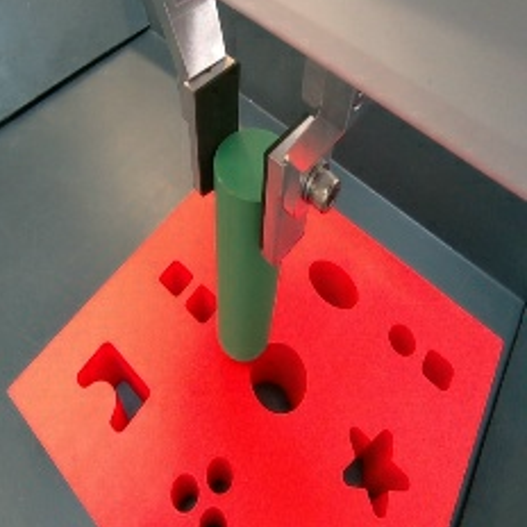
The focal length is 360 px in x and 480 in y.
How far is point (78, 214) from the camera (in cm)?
33.6
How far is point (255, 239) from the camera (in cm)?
14.8
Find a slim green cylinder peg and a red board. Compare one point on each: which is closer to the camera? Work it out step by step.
Slim green cylinder peg: pixel (246, 285), depth ≈ 16.8 cm
Red board: pixel (169, 444), depth ≈ 20.2 cm
Compare the depths: 16.8 < 20.2
Closer to the camera: slim green cylinder peg
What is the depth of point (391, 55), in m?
0.065
